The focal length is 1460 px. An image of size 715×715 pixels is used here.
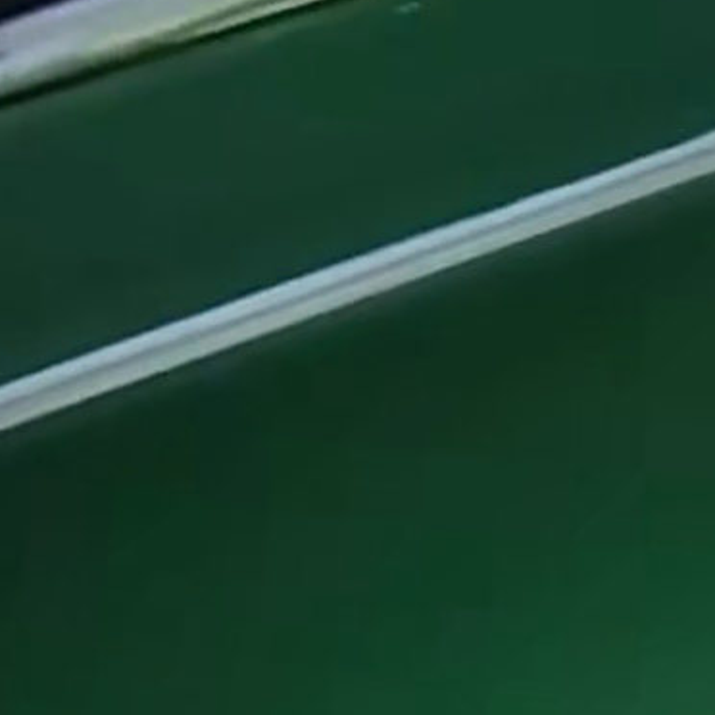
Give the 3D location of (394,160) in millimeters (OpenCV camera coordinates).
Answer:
(34, -171, 1291)

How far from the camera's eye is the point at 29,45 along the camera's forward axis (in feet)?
4.07

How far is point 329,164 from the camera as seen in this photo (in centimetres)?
126.6

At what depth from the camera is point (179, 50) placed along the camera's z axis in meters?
1.20

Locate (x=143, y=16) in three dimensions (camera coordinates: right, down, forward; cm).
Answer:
(-17.7, -28.4, 126.7)

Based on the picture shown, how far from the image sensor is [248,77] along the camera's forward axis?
1218 mm

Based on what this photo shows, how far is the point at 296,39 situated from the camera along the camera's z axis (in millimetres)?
1230

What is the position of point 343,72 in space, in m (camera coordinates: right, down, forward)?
(-0.011, -0.239, 1.254)

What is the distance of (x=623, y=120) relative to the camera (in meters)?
1.35

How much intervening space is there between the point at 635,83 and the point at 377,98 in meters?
0.25

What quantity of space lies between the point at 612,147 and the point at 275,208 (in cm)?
33.0

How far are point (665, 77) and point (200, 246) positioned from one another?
46.0 cm

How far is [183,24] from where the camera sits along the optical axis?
1244mm

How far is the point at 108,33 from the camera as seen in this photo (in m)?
1.24

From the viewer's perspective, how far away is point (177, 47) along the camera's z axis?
120.3 cm

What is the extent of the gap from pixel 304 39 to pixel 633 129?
1.066 feet
